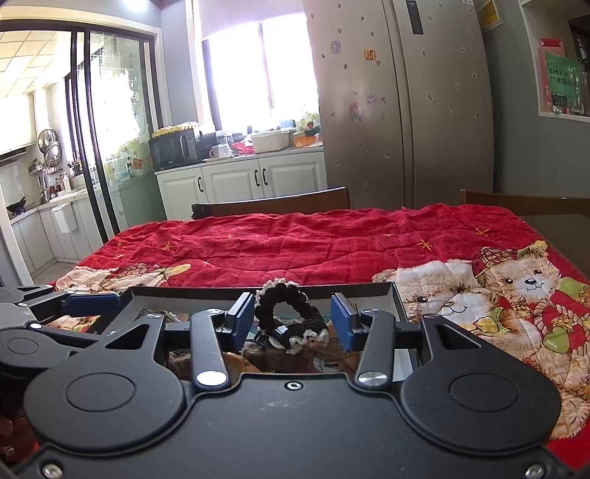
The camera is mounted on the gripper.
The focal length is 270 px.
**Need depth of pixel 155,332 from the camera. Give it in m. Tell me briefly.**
Pixel 155,332 sits about 0.072 m away.

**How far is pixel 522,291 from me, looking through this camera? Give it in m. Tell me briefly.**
Maybe 0.236 m.

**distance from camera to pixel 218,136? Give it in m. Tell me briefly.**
About 2.076 m from the camera.

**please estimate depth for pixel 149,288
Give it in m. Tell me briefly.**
The depth is 0.307 m.

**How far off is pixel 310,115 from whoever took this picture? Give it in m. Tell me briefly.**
About 1.811 m.

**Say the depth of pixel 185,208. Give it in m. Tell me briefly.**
Somewhere near 2.049 m.

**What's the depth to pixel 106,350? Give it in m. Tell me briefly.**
The depth is 0.057 m.

